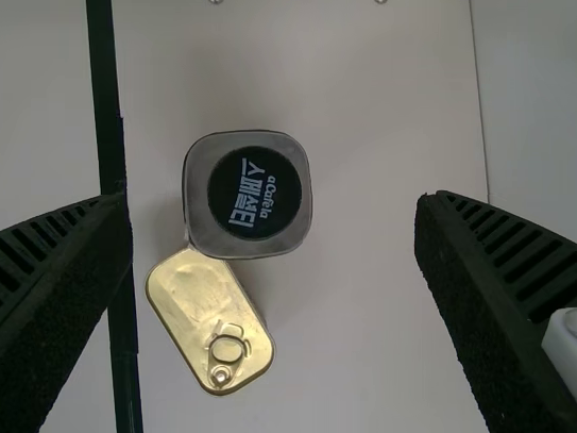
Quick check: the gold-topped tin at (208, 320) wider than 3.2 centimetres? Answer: yes
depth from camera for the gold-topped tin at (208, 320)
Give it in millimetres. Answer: 276 millimetres
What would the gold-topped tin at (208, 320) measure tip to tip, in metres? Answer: 0.098 metres
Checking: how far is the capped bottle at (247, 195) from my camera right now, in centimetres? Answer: 16.8 centimetres
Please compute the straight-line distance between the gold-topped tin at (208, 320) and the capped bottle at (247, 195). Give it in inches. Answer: 5.7 inches
